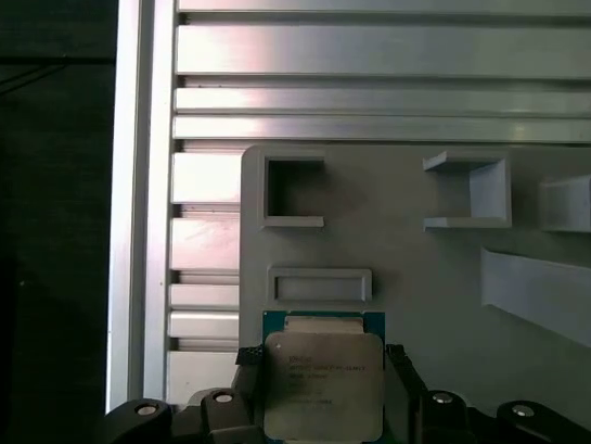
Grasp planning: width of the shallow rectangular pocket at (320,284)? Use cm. A grasp on the shallow rectangular pocket at (320,284) requires a jaw opening of about 1.8 centimeters.
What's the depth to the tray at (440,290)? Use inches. The range from the camera to the tray at (440,290) is 9.8 inches.
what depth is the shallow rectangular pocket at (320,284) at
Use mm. The shallow rectangular pocket at (320,284) appears at a camera distance of 242 millimeters.
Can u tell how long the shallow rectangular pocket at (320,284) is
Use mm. The true length of the shallow rectangular pocket at (320,284), not its pixel size, is 56 millimeters.
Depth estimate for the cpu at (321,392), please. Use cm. The camera is separated from the cpu at (321,392) by 15.0 centimeters.
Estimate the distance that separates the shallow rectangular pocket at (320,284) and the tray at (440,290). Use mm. Taking depth into account, the shallow rectangular pocket at (320,284) and the tray at (440,290) are 71 millimeters apart.
